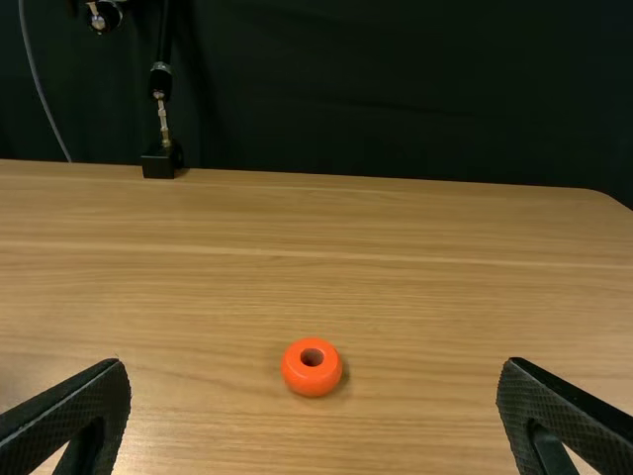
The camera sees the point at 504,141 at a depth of 26 in.
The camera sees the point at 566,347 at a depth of 13 in.
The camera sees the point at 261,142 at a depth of 27 in.
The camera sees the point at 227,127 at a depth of 27 in.
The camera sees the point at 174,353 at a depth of 12 in.
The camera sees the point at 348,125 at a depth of 26 in.
